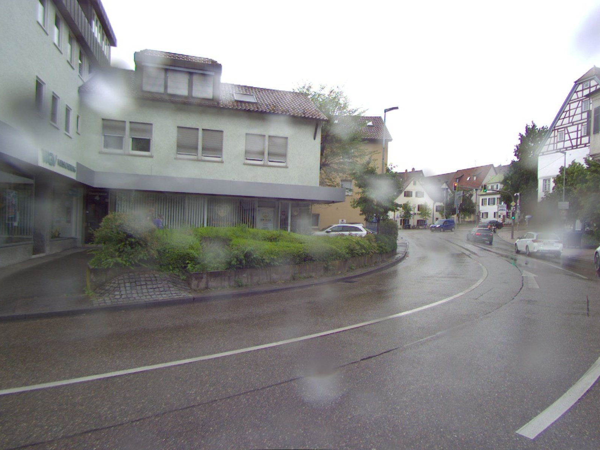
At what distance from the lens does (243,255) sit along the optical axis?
984 centimetres

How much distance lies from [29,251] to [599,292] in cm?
1602

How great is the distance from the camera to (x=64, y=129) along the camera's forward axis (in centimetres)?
1479

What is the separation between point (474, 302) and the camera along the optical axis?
7748 mm

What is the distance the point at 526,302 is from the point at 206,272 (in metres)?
7.10

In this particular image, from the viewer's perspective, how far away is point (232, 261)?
951 centimetres

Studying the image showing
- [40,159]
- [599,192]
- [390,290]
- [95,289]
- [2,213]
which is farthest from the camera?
[599,192]

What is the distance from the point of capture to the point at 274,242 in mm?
11253

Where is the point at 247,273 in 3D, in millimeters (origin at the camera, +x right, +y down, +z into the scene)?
(-1406, 1244, 9861)

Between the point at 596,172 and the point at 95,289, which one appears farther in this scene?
the point at 596,172

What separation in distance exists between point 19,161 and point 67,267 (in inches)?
118

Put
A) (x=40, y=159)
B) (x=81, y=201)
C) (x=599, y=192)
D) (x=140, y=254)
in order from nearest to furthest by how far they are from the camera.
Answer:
(x=140, y=254), (x=40, y=159), (x=81, y=201), (x=599, y=192)

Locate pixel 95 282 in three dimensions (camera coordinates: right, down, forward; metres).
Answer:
(-4.38, 1.19, 7.83)

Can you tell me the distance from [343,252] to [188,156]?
9126 millimetres

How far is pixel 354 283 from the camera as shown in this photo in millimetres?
13840

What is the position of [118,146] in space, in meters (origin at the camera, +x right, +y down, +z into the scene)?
(-8.37, -3.46, 16.88)

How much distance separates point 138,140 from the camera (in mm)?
20785

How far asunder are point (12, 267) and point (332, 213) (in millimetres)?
25101

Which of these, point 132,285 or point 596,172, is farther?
point 596,172

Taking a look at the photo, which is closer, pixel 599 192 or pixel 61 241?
pixel 61 241

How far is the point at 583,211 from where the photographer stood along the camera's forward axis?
30618mm

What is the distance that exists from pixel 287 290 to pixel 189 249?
10.5 feet

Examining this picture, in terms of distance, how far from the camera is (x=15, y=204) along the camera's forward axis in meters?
12.7
